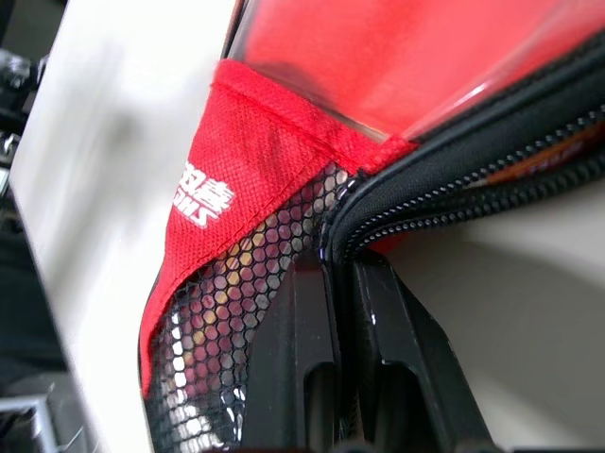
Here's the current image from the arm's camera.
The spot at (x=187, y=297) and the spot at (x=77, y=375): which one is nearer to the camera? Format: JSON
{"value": "spot at (x=187, y=297)"}
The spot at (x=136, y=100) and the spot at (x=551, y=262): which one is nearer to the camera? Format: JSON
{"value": "spot at (x=551, y=262)"}
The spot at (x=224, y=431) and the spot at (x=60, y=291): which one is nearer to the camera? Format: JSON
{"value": "spot at (x=224, y=431)"}
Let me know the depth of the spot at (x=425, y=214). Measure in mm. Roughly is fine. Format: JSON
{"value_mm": 77}
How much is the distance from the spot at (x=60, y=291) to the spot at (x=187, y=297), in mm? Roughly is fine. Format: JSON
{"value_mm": 244}
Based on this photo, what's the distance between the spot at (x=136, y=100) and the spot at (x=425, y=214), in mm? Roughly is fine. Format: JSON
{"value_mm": 268}
